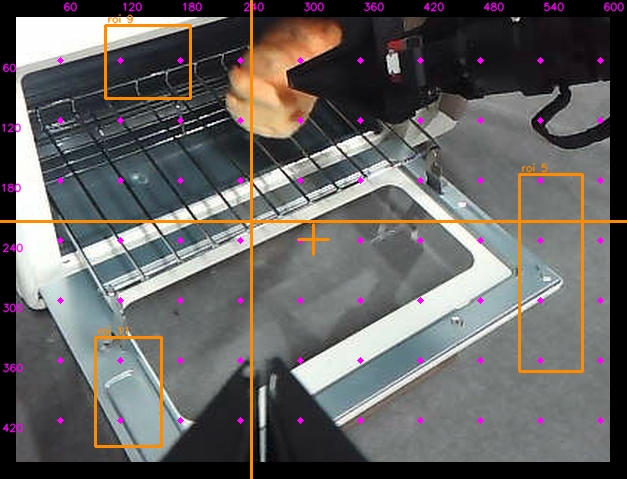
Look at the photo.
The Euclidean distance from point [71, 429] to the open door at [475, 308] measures 25cm.
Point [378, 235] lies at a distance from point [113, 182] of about 20cm.
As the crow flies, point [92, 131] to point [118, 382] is 21cm.
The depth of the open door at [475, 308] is 43cm.
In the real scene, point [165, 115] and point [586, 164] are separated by 36cm, point to point.
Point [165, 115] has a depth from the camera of 52cm.
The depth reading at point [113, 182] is 47cm.
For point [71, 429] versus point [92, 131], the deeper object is point [92, 131].
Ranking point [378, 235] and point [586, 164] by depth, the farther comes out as point [586, 164].
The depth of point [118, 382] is 36cm.
